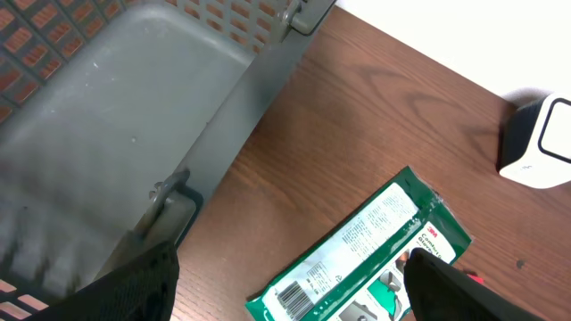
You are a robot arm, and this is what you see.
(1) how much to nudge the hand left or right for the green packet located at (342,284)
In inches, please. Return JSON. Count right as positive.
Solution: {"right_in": 2.6}
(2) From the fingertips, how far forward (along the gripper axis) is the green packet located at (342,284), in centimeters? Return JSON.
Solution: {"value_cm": 18.1}
